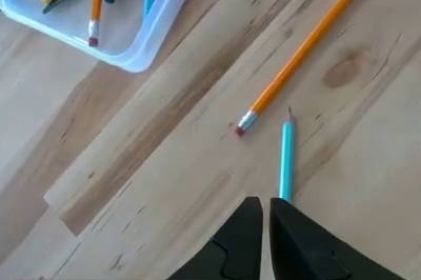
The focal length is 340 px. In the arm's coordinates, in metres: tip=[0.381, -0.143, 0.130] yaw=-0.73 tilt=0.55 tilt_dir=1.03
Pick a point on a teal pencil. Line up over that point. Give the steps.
Teal pencil: at (285, 164)
Going straight down, the gripper lands at: (274, 218)
Gap right in the picture ≈ 0.008 m
Gap up in the picture ≈ 0.036 m
Picture right, in the arm's axes = (cos(yaw), sin(yaw)) = (cos(-0.73), sin(-0.73)) = (0.745, -0.667)
Picture up, in the arm's axes = (-sin(yaw), cos(yaw)) = (0.667, 0.745)
Move = gap right × picture right + gap up × picture up = 0.008 × (0.745, -0.667) + 0.036 × (0.667, 0.745) = (0.030, 0.021) m
Goal = tip + move = (0.381, -0.143) + (0.030, 0.021) = (0.411, -0.122) m
Distance to move = √(0.030² + 0.021²) = 0.037 m
Lined up already (within 0.02 m)? 0.037 ≥ 0.02, so no
